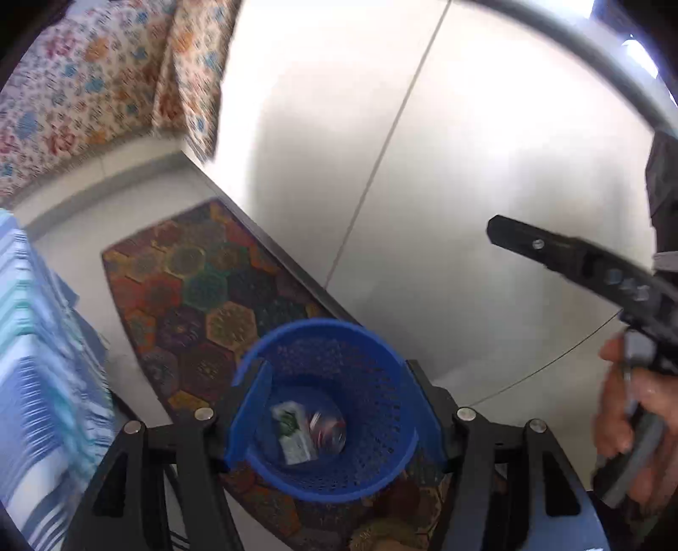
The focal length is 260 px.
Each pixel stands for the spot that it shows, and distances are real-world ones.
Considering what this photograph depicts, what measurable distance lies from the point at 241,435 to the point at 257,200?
646 millimetres

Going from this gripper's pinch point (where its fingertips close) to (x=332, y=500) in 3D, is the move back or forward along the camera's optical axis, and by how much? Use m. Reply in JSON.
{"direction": "forward", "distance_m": 0.099}

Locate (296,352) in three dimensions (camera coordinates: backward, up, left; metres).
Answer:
(-0.445, -0.101, 0.068)

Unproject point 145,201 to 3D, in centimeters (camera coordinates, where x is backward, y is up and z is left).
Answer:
(-74.6, 35.1, 71.0)

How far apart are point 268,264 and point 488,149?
0.622 m

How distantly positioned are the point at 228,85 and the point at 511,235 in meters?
0.724

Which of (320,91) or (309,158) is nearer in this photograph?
(320,91)

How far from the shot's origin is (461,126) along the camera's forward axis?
258mm

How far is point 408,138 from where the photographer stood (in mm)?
315

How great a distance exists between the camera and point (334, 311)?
26.70 inches

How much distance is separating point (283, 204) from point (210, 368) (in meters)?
0.402

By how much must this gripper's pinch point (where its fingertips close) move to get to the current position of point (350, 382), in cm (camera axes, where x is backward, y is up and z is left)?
(-34.7, -13.1, -2.9)

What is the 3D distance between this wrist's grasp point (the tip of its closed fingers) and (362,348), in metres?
0.292

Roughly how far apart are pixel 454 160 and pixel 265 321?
525 millimetres

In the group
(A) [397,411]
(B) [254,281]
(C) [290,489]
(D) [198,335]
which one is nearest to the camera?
(C) [290,489]

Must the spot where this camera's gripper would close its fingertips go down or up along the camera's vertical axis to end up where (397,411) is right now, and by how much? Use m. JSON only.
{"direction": "down", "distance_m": 0.147}

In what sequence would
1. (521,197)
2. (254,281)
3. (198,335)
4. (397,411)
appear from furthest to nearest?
(254,281) → (198,335) → (397,411) → (521,197)

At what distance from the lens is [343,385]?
491mm

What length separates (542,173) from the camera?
21.8 cm

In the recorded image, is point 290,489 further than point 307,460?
No

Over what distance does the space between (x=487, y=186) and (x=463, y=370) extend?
0.335m

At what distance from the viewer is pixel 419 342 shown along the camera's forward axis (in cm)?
49.3

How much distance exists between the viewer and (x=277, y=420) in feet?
1.466

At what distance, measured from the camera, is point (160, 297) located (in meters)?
0.563

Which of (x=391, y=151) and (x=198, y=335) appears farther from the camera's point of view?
(x=198, y=335)

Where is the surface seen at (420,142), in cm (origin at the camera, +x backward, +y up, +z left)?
(-30.7, 21.3, -11.9)

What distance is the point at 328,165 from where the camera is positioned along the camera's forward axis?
1.416 feet
